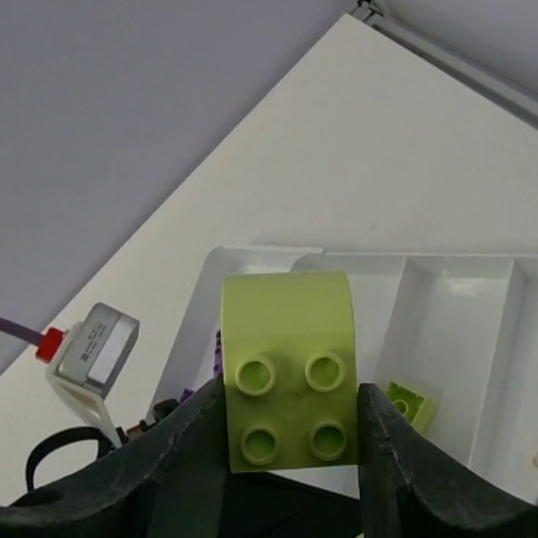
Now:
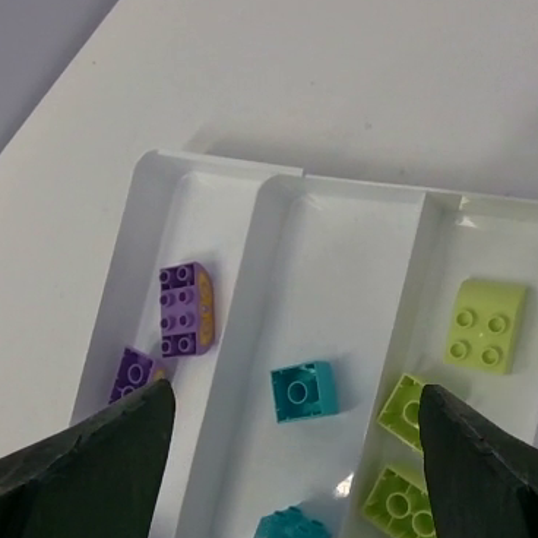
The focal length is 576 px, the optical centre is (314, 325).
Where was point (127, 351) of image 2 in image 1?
[186, 391]
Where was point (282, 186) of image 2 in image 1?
[309, 262]
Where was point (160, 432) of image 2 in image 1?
on the gripper
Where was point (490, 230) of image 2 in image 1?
[454, 284]
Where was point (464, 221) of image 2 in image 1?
[437, 280]
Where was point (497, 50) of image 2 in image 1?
[459, 172]
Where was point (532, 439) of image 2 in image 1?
[486, 426]
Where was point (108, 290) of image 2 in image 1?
[178, 342]
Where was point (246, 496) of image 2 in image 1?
hidden
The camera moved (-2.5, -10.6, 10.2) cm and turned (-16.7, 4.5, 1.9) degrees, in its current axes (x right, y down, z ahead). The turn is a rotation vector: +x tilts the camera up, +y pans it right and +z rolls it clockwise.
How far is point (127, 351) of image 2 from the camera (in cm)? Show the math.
Match in image 1: (186, 391)
Lens distortion: small
Without the rotation = (186, 391) rotated by (16.7, -4.5, -1.9) degrees = (136, 226)
Parallax in y = 226 - 351 = -125 px
Pixels from centre = 226 - 325 = -99 px
Depth = (focal length * move down - pixels from centre * move ahead) / parallax = (576 * (-10.6) - (-99) * 10.2) / (-125) = (-6105.6 - (-1009.8)) / (-125) = -5095.8 / (-125) = 40.8 cm
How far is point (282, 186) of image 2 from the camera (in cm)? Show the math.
Match in image 1: (309, 262)
Lens distortion: small
Without the rotation = (309, 262) rotated by (16.7, -4.5, -1.9) degrees = (256, 81)
Parallax in y = 81 - 186 = -105 px
Pixels from centre = 81 - 325 = -244 px
Depth = (focal length * move down - pixels from centre * move ahead) / parallax = (576 * (-10.6) - (-244) * 10.2) / (-105) = (-6105.6 - (-2488.8)) / (-105) = -3616.8 / (-105) = 34.4 cm
